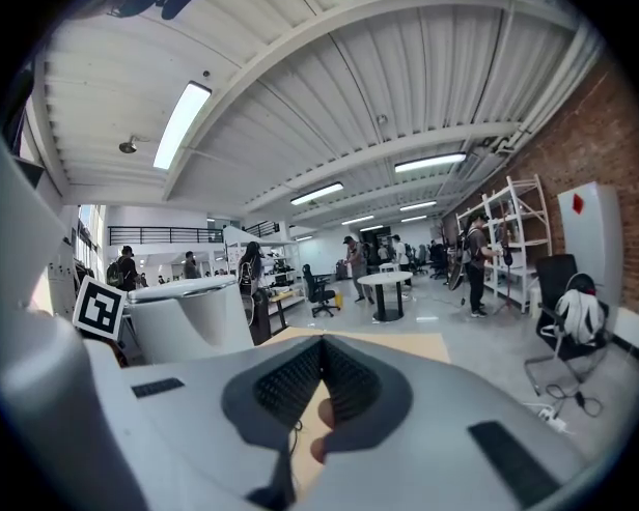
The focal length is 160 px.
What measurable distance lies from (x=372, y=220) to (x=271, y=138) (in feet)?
14.24

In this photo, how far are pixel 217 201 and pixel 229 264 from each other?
4.763ft

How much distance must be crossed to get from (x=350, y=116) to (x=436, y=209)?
15.667 ft

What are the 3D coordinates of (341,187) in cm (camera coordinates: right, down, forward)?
(40.5, -126.0, 272.0)

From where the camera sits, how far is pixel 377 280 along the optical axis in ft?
8.49

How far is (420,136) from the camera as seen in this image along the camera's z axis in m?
1.73

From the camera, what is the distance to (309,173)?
2.70 meters

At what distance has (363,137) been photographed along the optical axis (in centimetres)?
191.2

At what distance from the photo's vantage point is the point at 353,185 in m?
3.52

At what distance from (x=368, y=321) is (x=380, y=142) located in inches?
118.13

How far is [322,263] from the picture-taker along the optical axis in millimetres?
5854

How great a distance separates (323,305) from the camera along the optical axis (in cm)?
339.3

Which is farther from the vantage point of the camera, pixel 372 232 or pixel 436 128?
pixel 372 232

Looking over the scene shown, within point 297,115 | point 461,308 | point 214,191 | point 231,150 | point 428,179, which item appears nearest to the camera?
point 297,115

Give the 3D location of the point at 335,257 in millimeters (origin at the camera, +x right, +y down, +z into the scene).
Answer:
(582, 77, 5633)

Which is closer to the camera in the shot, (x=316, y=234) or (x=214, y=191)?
(x=214, y=191)

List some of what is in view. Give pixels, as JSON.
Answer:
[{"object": "kettle", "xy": [188, 321]}]

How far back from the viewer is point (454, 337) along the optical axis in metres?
1.50
